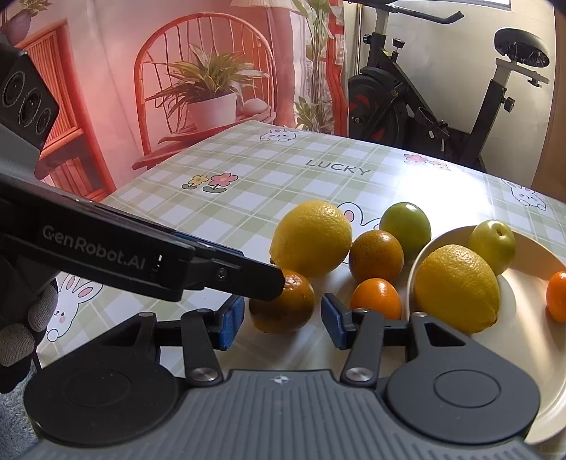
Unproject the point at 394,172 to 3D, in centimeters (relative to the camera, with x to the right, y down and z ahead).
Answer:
(15.4, -8.2, 33.0)

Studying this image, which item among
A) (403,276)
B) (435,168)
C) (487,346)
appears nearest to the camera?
(487,346)

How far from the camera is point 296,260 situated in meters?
0.178

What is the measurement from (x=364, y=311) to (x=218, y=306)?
128 mm

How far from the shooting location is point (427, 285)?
14.1 centimetres

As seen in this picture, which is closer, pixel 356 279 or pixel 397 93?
pixel 356 279

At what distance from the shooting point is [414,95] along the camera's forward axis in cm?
85.4

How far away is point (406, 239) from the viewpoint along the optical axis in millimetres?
188

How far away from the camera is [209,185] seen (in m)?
0.343

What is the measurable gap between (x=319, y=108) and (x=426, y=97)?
0.609 m

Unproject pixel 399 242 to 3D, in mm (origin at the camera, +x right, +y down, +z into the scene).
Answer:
(93, 7, 191)

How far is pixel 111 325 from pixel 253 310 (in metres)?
0.140

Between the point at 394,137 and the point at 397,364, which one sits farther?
the point at 394,137

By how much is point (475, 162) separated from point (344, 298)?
3.084 feet

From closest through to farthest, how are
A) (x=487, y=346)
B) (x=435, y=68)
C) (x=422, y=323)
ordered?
(x=422, y=323) → (x=487, y=346) → (x=435, y=68)

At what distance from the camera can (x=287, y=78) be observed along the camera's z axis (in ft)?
2.408

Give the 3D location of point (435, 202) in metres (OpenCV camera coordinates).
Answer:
(0.181, -0.036, 0.269)

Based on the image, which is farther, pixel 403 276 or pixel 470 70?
pixel 470 70

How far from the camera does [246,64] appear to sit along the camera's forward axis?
2.008 feet

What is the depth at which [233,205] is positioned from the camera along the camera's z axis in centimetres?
30.1

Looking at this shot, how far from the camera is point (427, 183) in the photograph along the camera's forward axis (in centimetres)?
30.3

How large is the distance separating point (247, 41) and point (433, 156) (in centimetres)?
79.2

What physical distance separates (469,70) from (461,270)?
124.0 centimetres
